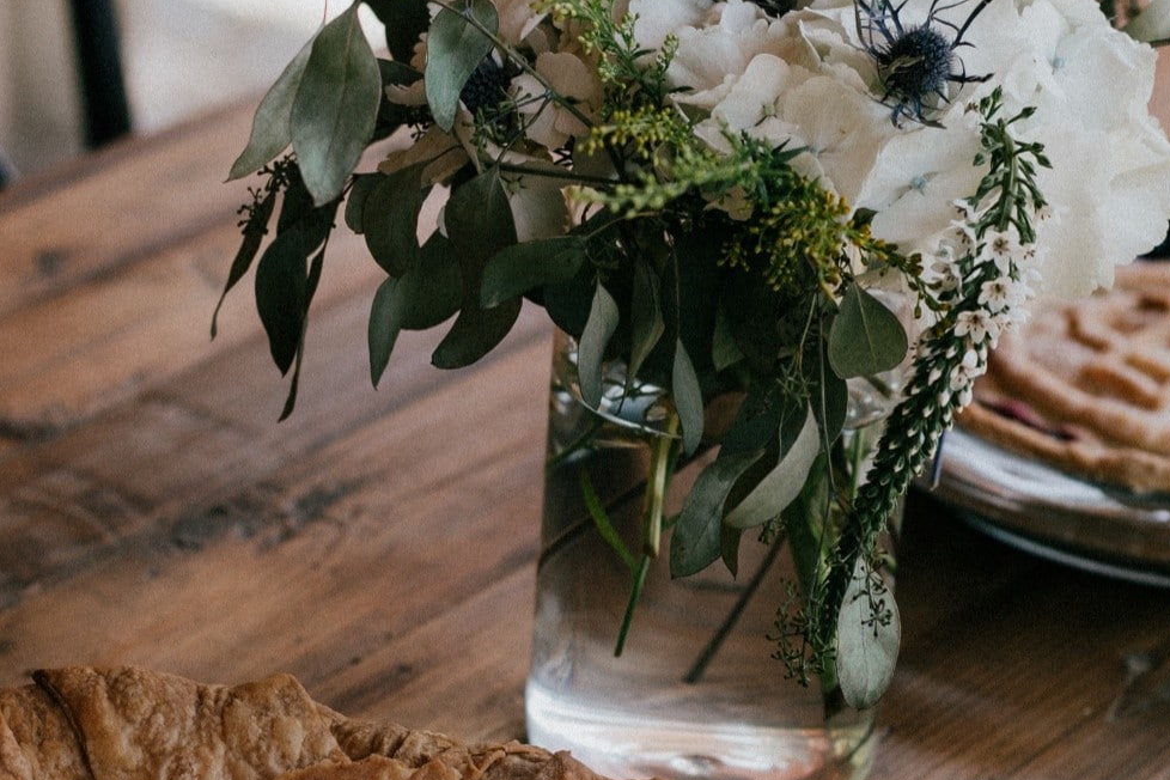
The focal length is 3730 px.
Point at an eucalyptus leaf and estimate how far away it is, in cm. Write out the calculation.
Location: (335, 104)
Edge pixels: (321, 203), (353, 4)
Apparent size = sqrt((353 - 321)^2 + (203 - 4)^2) = 202 px
True size ≈ 5.5 cm
Depth = focal length * true size / apparent size = 3730 * 5.5 / 202 = 101.6 cm
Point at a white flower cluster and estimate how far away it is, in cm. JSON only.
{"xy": [893, 46], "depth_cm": 98.6}
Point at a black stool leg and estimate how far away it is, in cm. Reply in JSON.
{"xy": [91, 8], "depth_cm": 166.8}
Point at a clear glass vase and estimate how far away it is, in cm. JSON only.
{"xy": [675, 625], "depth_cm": 110.9}
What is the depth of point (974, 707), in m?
1.22
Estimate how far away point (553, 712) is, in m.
1.14
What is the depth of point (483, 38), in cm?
101.7
